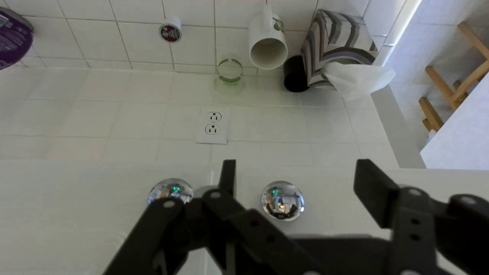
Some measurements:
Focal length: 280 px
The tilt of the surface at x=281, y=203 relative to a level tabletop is 73°.
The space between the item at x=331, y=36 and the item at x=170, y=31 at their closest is 277 mm.
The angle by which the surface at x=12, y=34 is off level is 86°.
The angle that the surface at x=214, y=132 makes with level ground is 89°.
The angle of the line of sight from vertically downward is 53°.
